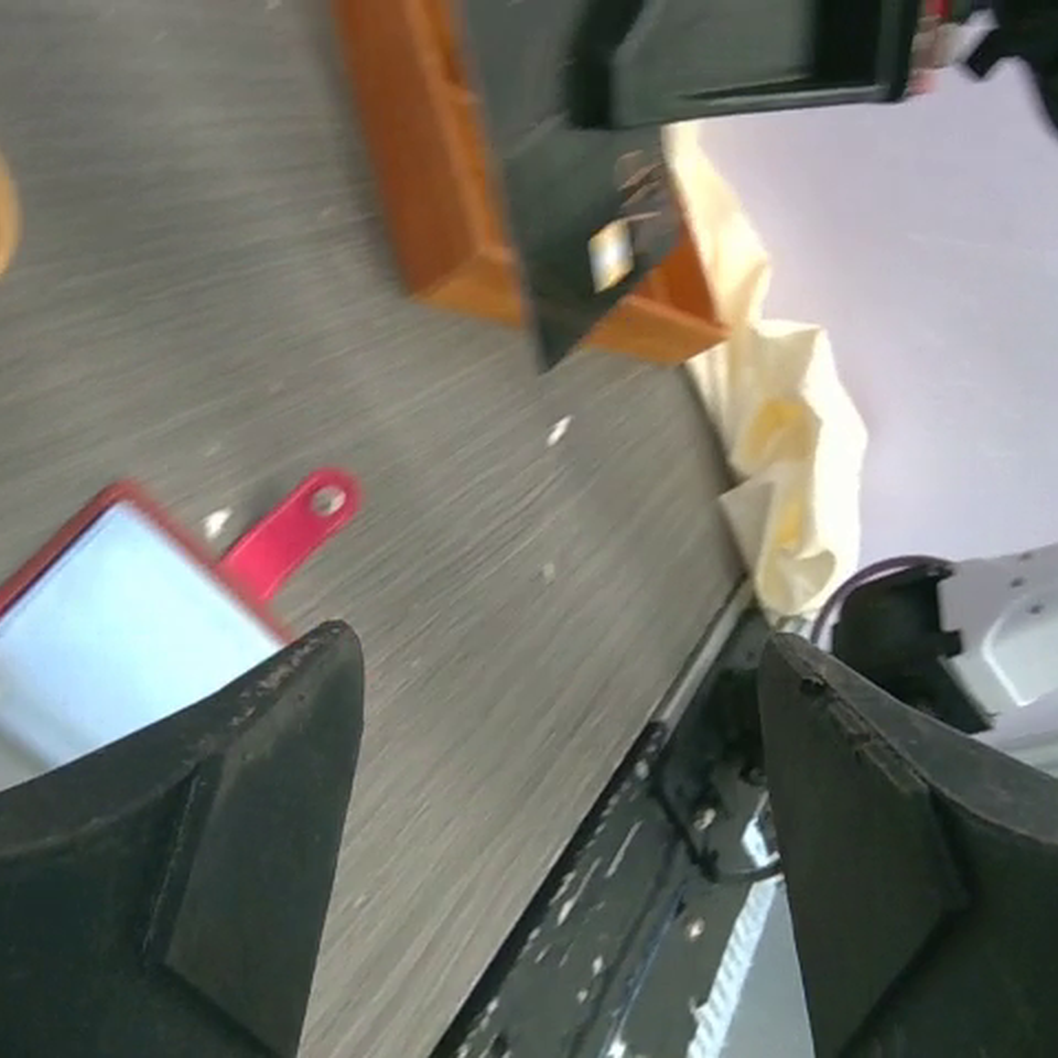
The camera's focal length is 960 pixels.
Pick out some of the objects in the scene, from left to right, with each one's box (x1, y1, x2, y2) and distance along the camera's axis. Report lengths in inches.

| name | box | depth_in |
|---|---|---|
| orange box | [333, 0, 725, 364] | 17.4 |
| cream cloth | [666, 126, 866, 615] | 25.9 |

